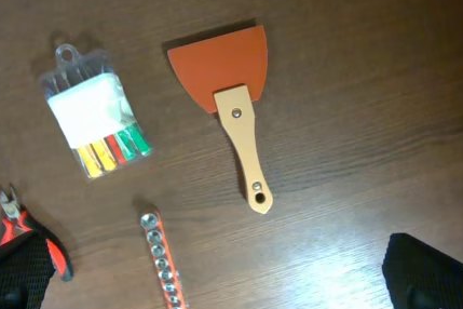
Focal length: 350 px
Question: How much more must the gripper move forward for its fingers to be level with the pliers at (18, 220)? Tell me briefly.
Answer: 19.7 centimeters from the fingertips.

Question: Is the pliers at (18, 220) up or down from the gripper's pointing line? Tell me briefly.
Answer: You'd move down.

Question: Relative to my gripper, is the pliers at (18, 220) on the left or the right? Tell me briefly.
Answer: Left, judging by the image.

